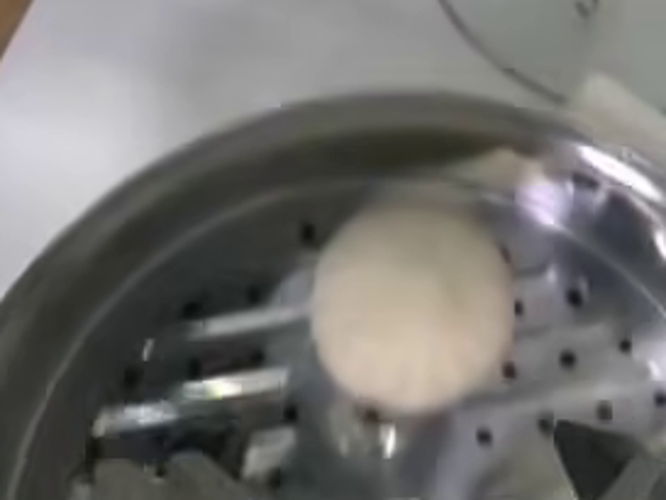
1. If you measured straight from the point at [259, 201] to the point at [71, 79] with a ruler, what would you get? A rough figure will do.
roughly 24 cm
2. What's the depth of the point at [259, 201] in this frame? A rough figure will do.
roughly 31 cm
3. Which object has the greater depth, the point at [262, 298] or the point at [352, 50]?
the point at [352, 50]
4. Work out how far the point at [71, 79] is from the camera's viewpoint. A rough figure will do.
roughly 49 cm
